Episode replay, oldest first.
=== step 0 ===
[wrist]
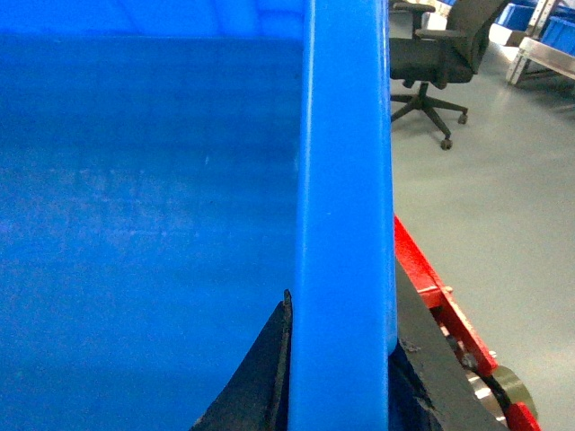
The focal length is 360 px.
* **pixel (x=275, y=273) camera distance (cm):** 22.1
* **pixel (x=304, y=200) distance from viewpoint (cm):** 6.9
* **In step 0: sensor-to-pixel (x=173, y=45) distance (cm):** 26.1
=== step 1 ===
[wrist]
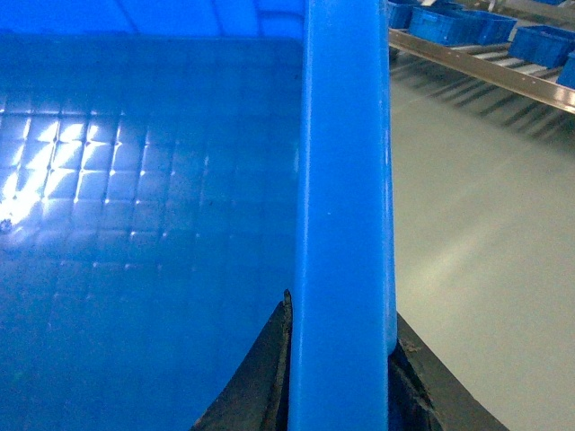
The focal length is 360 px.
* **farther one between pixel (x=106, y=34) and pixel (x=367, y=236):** pixel (x=106, y=34)
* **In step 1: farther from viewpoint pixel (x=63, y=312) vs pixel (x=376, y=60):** pixel (x=63, y=312)
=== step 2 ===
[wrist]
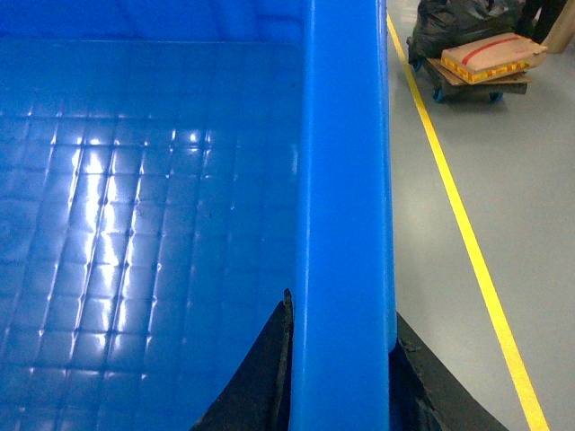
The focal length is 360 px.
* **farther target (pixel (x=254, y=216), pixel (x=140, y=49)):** pixel (x=140, y=49)
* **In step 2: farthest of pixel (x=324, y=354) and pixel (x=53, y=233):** pixel (x=53, y=233)
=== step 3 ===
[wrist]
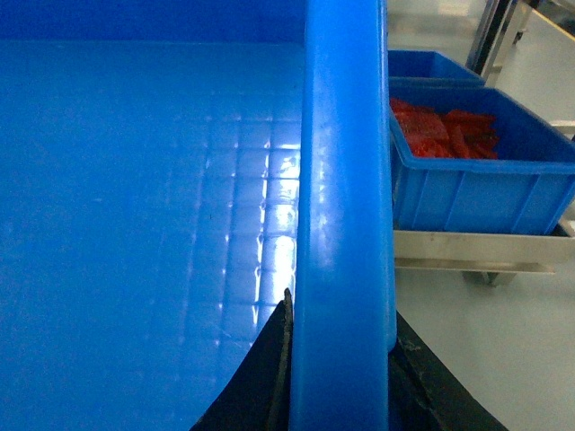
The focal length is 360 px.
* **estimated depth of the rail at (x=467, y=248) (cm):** 76.6
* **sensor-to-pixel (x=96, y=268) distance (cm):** 23.1
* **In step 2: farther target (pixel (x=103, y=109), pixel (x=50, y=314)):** pixel (x=103, y=109)
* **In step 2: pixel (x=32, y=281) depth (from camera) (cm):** 22.9
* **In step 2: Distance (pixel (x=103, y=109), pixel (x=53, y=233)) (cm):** 9.4
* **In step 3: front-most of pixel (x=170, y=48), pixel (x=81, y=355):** pixel (x=81, y=355)
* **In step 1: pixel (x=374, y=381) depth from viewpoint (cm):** 6.2
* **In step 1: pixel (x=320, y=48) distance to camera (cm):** 7.8
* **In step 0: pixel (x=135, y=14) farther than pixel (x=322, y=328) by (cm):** 19.1
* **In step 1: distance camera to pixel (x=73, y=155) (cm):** 25.1
